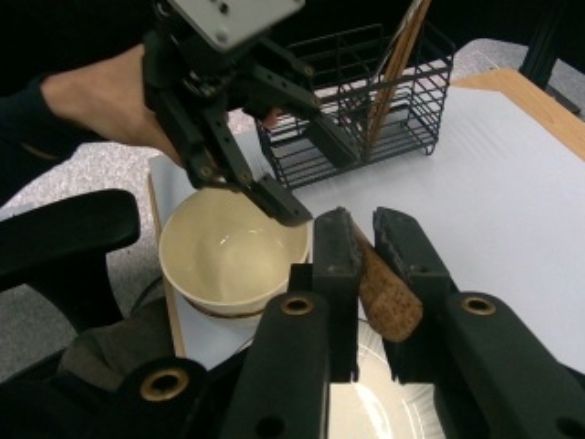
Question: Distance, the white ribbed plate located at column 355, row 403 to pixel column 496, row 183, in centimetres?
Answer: It's about 30.5 centimetres.

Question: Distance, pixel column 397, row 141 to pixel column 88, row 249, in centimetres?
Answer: It's about 39.4 centimetres.

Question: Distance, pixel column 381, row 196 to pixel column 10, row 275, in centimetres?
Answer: It's about 42.1 centimetres.

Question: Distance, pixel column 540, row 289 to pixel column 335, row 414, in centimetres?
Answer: It's about 23.0 centimetres.

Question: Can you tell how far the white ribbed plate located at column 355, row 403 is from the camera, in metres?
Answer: Roughly 0.312 metres.

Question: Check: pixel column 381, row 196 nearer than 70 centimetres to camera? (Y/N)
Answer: Y

